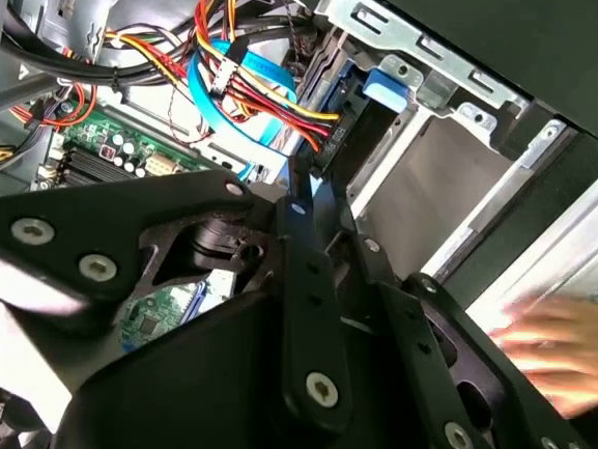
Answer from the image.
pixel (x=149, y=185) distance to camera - 3.6 inches
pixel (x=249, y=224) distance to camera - 4.3 inches
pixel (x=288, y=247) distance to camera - 3.8 inches
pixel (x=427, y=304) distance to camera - 4.6 inches
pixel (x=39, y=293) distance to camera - 2.4 inches
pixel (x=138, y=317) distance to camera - 15.7 inches
